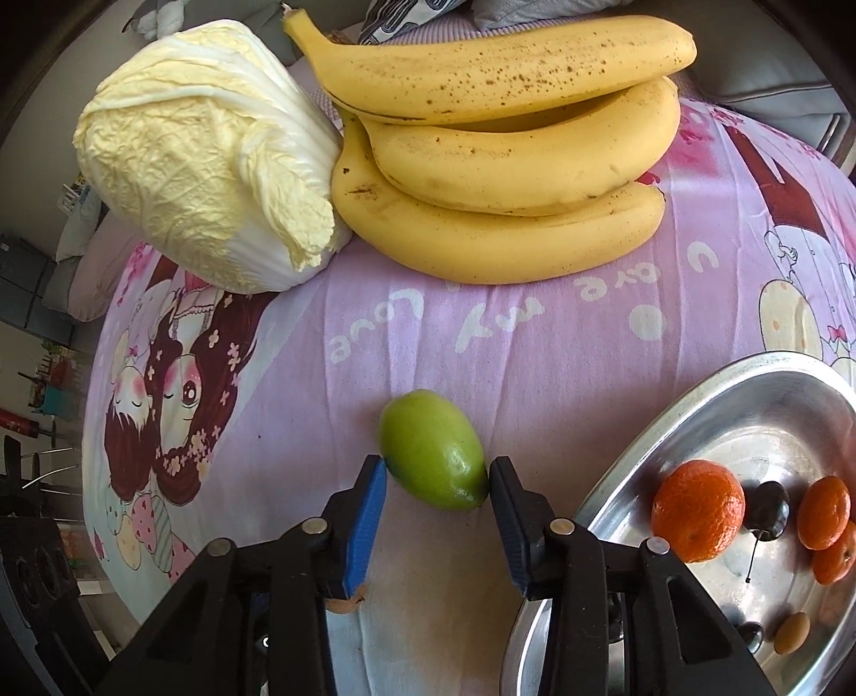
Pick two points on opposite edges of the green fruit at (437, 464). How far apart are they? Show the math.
Physical size ≈ 4.8 cm
Edges: (408, 393), (456, 509)
Size in the image = √((456 - 408)² + (509 - 393)²) = 126 px
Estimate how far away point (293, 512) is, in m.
0.16
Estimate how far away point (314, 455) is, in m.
0.16
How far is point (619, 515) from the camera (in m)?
0.10
